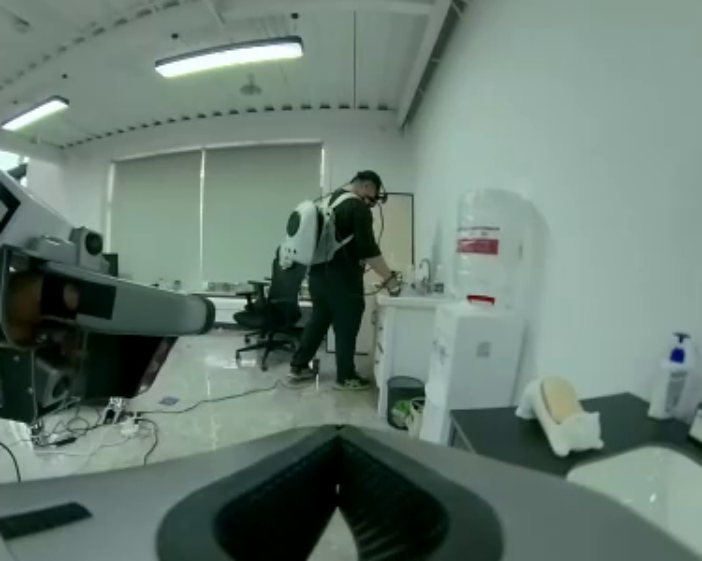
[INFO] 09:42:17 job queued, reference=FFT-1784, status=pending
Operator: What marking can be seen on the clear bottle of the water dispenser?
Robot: It has a red label band with pale markings on it.
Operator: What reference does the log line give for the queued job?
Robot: The reference is FFT-1784.
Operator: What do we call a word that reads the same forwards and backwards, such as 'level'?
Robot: It is called a palindrome.
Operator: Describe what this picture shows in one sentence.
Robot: A person dressed in dark clothes with a white backpack-like device stands at a white counter in a bright room, with a water dispenser, an office chair and robotic equipment nearby.
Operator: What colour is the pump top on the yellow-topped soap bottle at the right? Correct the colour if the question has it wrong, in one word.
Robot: Blue
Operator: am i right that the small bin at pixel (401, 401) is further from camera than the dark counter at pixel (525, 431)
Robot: Yes
